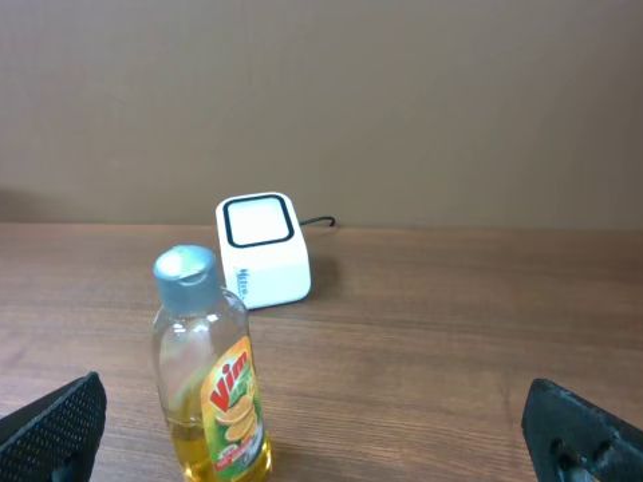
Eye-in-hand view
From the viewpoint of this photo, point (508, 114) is 53.6 cm away.
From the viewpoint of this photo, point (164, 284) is 21.4 cm away.
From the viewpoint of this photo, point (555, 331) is 40.1 cm away.
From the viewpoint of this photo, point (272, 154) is 61.6 cm away.
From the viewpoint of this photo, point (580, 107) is 51.9 cm away.
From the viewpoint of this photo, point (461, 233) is 59.9 cm away.
